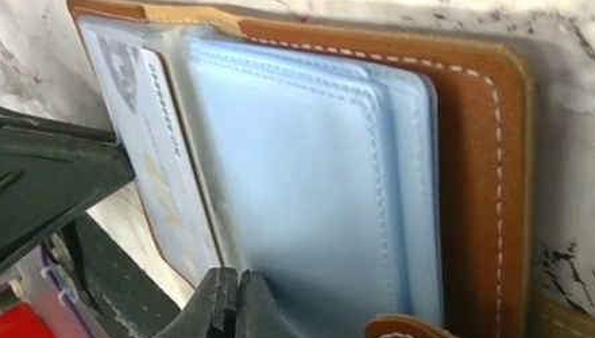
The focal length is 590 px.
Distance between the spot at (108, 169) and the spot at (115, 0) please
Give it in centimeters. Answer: 5.6 cm
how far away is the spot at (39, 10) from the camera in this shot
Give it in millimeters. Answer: 232 mm
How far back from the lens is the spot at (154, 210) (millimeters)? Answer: 193 mm
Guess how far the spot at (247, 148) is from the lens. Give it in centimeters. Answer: 12.7 cm
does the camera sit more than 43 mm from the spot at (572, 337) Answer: yes
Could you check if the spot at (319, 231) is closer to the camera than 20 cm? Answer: yes
